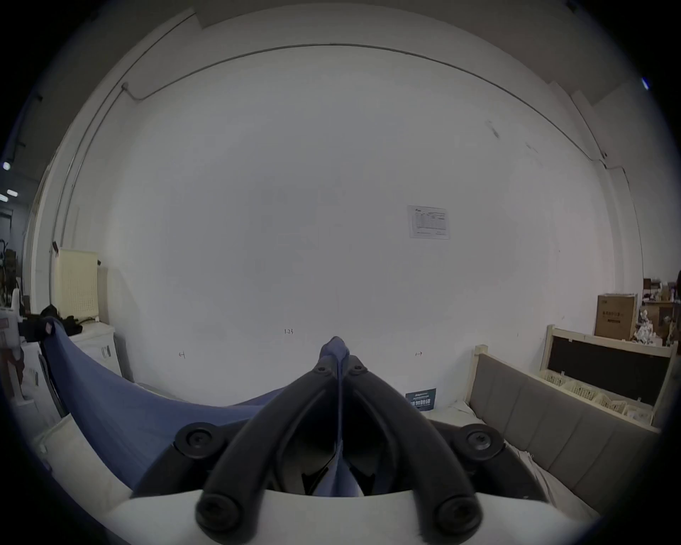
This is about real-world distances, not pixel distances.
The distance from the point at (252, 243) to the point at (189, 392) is 37 in.
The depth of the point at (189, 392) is 32 in.
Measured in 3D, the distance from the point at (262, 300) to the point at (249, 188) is 22 in.
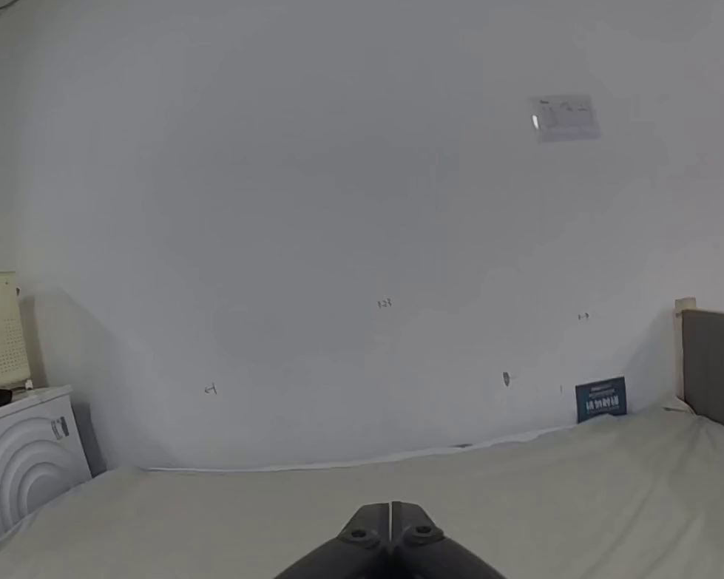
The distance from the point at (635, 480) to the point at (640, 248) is 31 in.
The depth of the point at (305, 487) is 41 in.
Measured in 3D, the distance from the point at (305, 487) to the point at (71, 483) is 38 in.
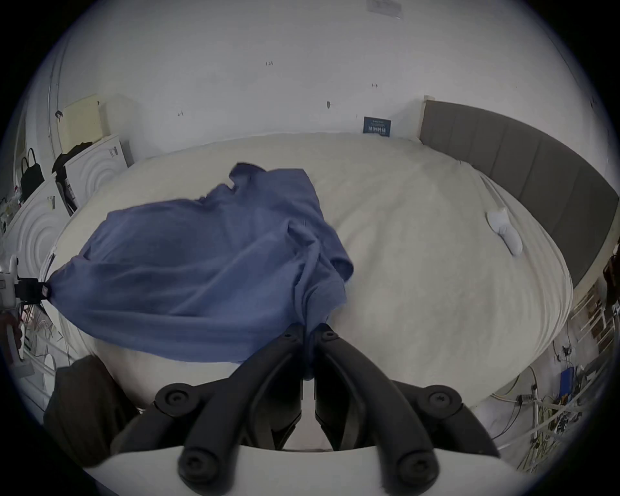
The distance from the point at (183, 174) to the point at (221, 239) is 17 in.
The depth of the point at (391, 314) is 7 in.
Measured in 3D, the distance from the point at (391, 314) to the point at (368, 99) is 47 in.
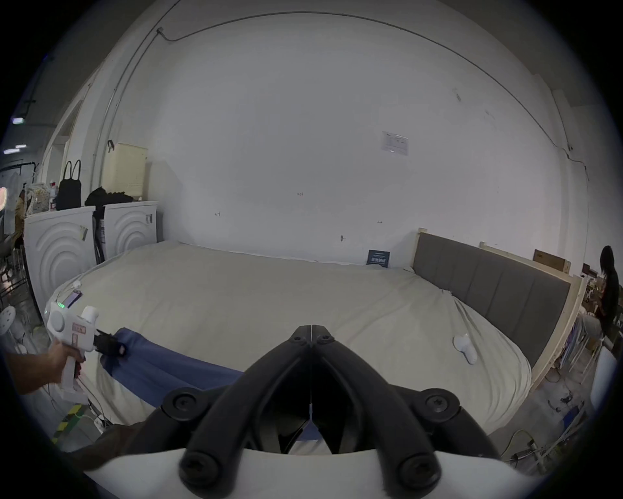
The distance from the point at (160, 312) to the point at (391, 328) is 31 in.
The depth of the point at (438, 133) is 45 in.
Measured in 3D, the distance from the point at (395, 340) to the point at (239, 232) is 49 in.
